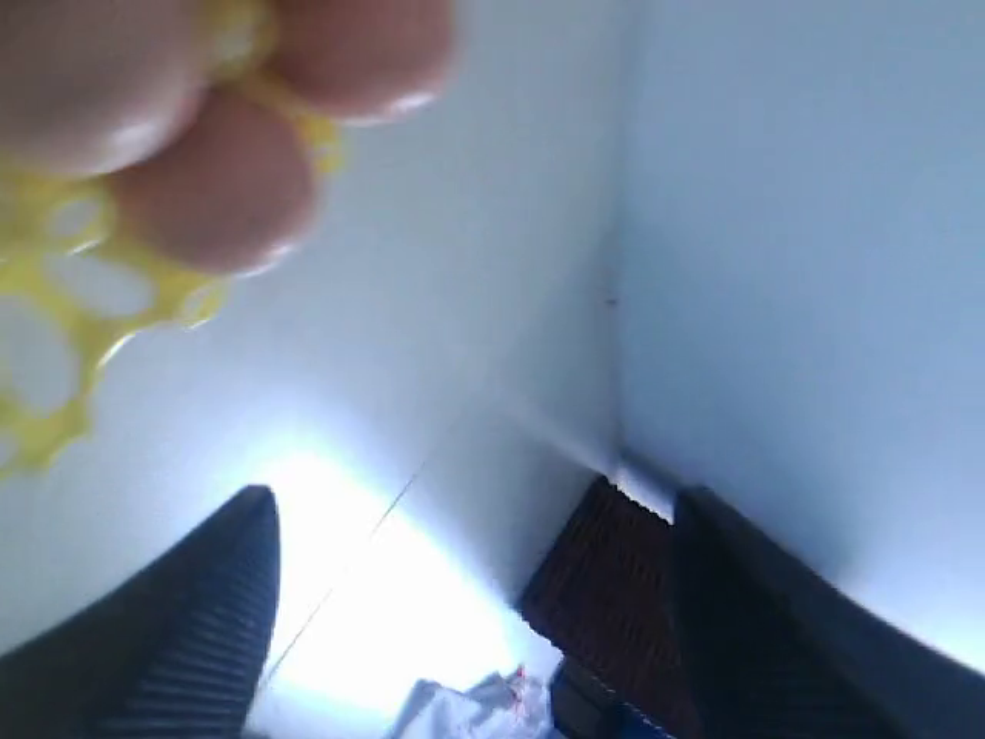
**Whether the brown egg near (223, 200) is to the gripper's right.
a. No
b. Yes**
a

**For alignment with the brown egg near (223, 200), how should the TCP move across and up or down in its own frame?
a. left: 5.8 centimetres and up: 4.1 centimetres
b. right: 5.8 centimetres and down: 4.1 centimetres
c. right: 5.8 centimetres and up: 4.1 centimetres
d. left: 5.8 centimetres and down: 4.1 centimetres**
a

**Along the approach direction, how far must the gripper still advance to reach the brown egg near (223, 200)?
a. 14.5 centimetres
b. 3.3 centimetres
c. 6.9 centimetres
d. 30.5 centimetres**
c

